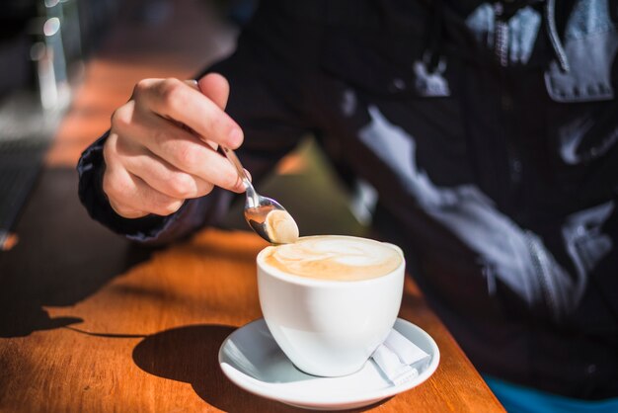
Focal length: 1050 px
What is the longest dimension of the white saucer?

133 millimetres

Set the gripper width for the metal spoon: how wide is it?

26 millimetres

Hey, which is nearer the camera, the metal spoon or the white ceramic cup?

the white ceramic cup

